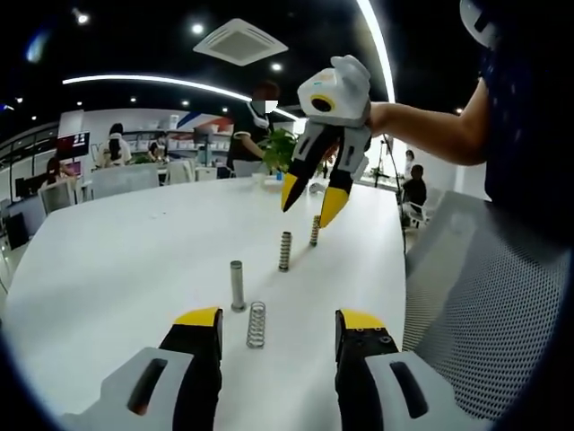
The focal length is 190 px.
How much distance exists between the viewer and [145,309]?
0.153 m

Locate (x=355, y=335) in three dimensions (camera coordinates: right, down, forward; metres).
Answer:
(0.035, 0.056, 0.078)

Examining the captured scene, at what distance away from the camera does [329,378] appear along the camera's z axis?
0.373ft

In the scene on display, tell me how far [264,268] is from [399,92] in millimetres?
4374

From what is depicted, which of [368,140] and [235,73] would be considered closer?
[368,140]

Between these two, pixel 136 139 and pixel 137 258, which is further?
pixel 136 139

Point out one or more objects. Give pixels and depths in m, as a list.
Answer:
- loose spring (257, 324): 0.169 m
- bare pin (238, 284): 0.172 m

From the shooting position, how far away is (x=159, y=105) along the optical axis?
10.928 ft

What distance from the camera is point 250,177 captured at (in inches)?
59.18

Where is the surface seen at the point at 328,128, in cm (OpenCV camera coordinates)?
(5.7, -12.1, 21.9)

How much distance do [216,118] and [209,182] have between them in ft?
16.020

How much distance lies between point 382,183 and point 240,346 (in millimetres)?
4051

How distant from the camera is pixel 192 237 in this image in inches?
13.84

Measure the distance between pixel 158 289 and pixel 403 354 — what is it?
25.2 centimetres

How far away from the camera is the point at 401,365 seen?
0.152 ft

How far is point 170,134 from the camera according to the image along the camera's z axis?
12.974 feet

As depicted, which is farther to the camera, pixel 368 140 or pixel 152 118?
pixel 152 118

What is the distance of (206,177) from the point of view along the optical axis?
10.104 ft
